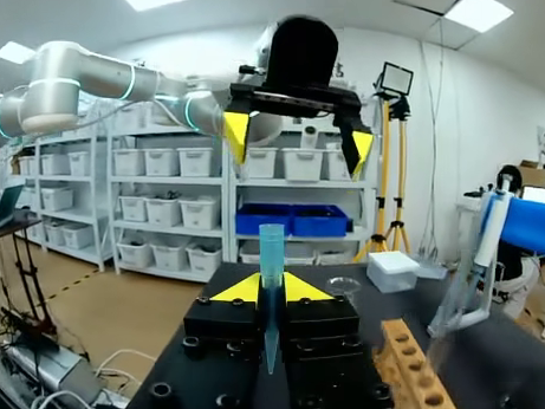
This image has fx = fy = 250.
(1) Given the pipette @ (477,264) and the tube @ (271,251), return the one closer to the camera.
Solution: the tube
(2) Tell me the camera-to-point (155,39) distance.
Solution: 2.25 m
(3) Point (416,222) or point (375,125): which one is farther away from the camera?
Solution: point (416,222)
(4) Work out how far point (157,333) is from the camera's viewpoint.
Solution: 1.34 m
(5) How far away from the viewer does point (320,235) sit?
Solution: 1.85 m
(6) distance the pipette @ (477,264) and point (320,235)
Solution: 1.57 m
